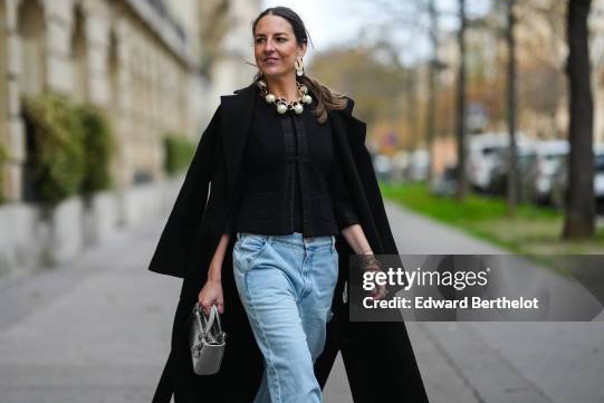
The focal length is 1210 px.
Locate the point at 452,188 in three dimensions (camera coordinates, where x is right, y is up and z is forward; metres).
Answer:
(4.88, 0.43, 39.38)

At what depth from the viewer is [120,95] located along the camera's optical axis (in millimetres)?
23667

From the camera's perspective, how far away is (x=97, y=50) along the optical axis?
20.9 meters

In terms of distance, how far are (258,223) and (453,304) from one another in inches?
49.4

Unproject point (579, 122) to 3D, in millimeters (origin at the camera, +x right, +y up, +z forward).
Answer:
(3708, 1057, 16257)

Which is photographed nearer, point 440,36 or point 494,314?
point 494,314

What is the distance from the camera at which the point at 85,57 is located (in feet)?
64.9

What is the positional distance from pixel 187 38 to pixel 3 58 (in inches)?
1160

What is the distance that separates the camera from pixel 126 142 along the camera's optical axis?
23614 mm

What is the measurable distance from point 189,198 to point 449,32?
2930 cm

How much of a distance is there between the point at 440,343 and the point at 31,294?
15.2 ft

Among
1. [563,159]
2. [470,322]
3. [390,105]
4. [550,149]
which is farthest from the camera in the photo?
[390,105]

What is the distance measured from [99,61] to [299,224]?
1731cm

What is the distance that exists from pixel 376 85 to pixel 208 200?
50244mm

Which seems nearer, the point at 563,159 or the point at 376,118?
the point at 563,159

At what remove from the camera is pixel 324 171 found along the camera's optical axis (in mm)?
4252

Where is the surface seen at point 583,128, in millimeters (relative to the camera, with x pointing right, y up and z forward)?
(3753, 968, 16256)

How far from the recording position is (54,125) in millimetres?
14265

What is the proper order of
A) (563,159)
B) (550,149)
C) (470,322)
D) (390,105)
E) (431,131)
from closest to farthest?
(470,322) → (563,159) → (550,149) → (431,131) → (390,105)

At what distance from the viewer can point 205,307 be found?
4.20 m

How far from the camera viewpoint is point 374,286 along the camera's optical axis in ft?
14.1

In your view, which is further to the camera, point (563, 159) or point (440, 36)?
point (440, 36)

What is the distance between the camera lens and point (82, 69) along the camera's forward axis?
19808 millimetres
